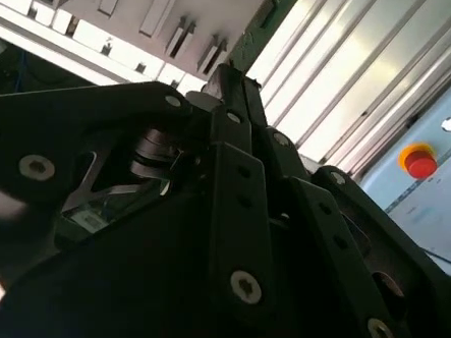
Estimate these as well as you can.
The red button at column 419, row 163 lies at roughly 0.412 meters from the camera.
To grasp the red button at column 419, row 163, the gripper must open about 0.031 meters.
